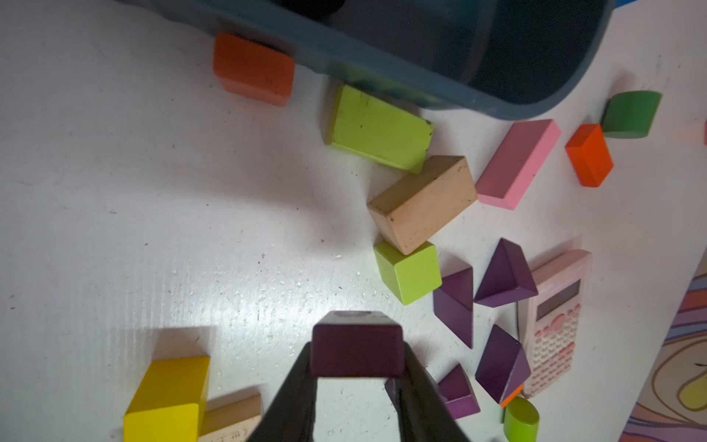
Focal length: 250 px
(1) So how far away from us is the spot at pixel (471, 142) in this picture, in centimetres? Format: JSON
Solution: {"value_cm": 18}
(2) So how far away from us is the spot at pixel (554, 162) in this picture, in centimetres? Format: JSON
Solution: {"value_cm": 21}
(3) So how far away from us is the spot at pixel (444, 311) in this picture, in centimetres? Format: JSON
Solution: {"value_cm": 19}
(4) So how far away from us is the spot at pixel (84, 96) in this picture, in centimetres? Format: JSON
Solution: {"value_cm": 10}
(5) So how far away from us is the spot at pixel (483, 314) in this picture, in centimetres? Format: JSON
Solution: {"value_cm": 22}
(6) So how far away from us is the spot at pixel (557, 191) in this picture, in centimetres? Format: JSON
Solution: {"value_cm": 22}
